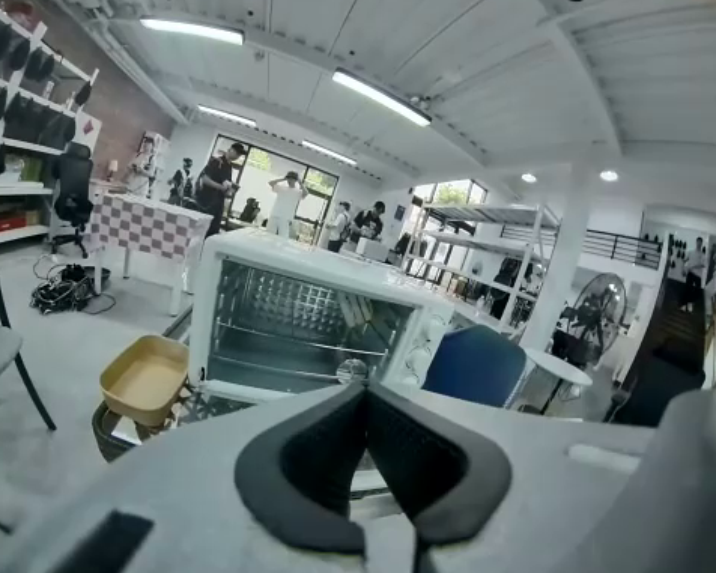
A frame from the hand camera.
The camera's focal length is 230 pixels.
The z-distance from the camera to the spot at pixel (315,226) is 4.86 m.
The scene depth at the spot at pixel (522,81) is 1.33 m.
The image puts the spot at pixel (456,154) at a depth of 3.28 m.
